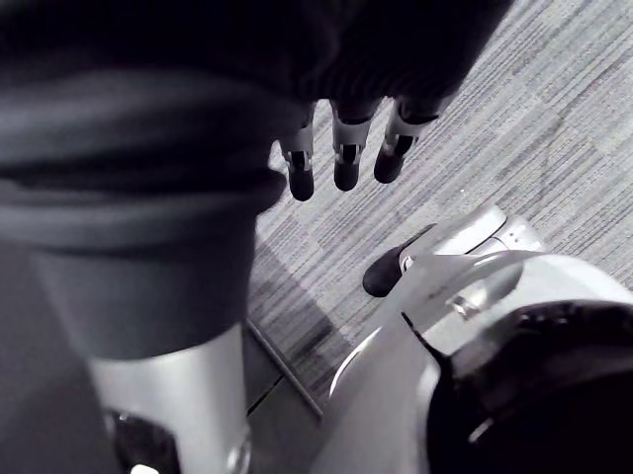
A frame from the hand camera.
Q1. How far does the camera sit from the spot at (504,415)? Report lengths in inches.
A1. about 3.3 inches

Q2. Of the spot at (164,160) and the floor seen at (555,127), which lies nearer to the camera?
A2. the spot at (164,160)

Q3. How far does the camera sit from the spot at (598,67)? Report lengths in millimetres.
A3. about 496 millimetres

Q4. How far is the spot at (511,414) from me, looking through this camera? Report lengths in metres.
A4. about 0.083 metres

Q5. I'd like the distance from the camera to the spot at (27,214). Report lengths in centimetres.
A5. about 5.6 centimetres

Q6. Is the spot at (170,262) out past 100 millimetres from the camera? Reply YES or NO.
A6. NO

